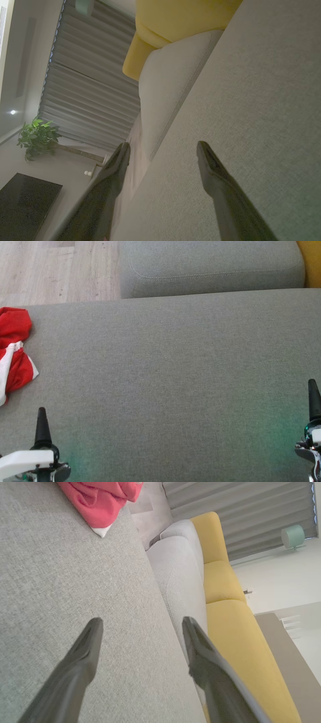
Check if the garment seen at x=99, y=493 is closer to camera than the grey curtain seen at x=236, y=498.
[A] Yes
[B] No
[A] Yes
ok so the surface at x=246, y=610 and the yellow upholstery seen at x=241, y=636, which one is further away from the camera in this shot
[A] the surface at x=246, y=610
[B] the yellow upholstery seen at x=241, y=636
[A] the surface at x=246, y=610
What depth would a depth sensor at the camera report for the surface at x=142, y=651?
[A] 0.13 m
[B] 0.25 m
[B] 0.25 m
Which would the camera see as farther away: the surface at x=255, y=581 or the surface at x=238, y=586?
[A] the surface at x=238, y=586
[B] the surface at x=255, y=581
[B] the surface at x=255, y=581
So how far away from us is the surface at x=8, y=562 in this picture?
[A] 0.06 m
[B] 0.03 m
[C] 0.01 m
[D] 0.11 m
[D] 0.11 m
